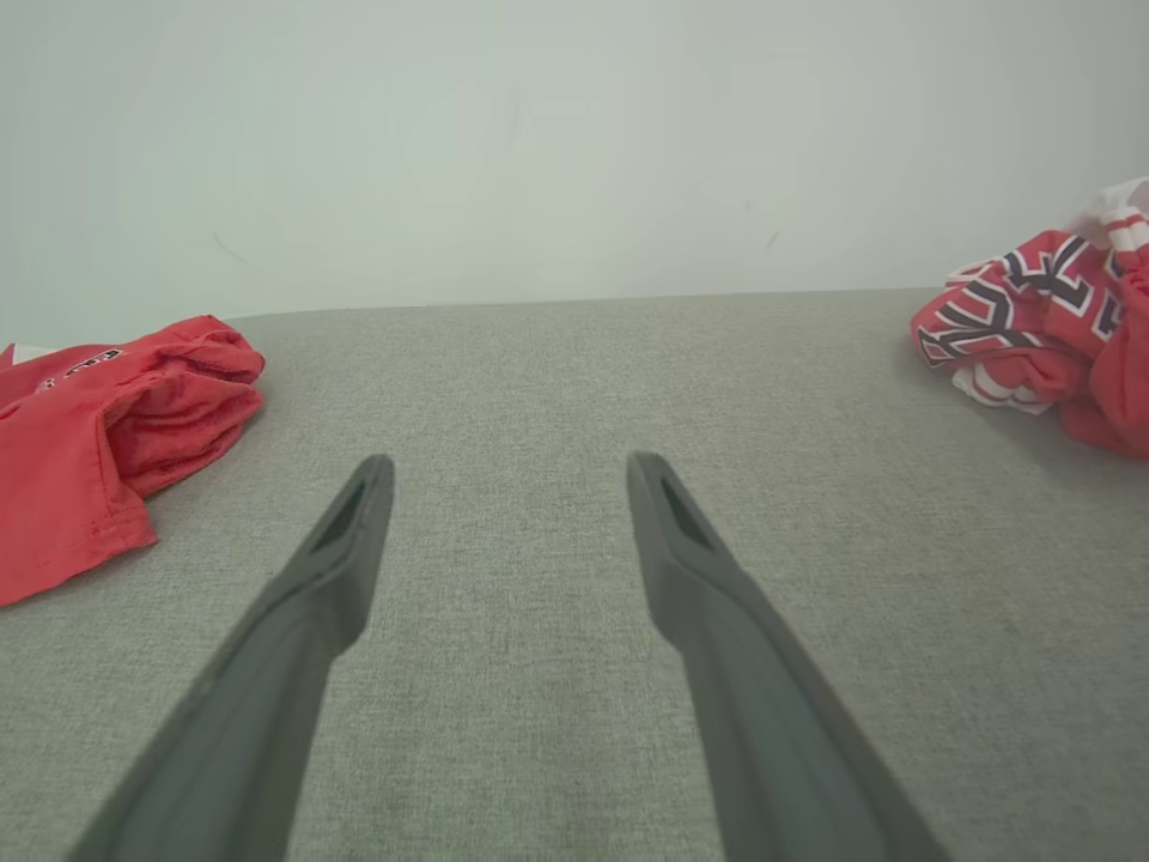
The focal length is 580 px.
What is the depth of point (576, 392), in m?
0.326
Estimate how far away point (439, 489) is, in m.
0.269
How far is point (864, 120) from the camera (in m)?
0.548
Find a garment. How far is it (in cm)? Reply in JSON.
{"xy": [1106, 325], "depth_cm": 23.5}
